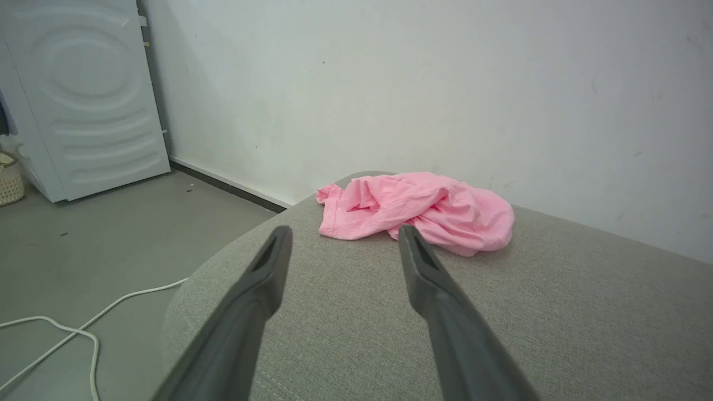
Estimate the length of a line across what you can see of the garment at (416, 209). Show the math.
Real size ≈ 30.1 cm
Edge pixels: (316, 196), (513, 223)
Apparent size = √((513 - 316)² + (223 - 196)²) = 199 px
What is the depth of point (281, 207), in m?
1.126
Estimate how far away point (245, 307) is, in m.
0.068
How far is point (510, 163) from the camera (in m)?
0.628
